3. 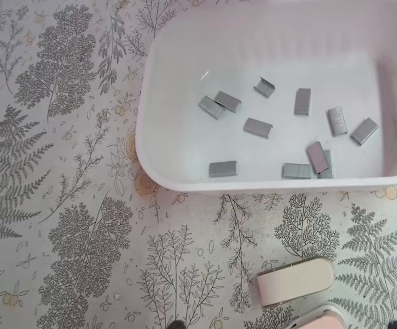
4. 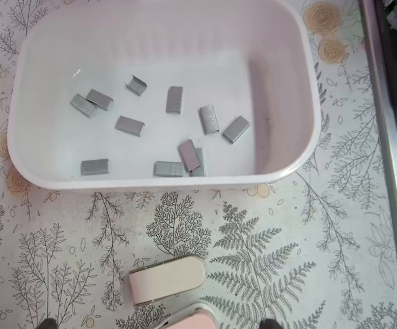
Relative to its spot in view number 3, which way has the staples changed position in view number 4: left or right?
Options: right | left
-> left
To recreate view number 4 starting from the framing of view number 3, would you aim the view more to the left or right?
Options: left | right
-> right
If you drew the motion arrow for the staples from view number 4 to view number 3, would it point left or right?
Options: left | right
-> right
